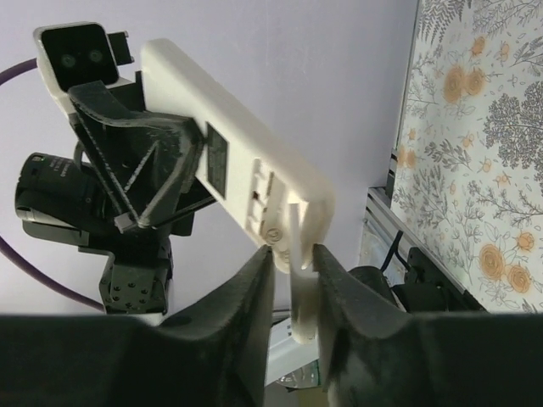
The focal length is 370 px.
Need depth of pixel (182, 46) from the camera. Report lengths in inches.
23.4 in.
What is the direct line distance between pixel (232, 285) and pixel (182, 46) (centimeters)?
57.8 cm.
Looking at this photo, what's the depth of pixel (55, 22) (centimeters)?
56.2 cm.
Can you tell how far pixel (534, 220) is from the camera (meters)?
0.325 m.
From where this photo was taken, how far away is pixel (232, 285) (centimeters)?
10.2 cm.
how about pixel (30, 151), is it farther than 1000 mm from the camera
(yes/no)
No.
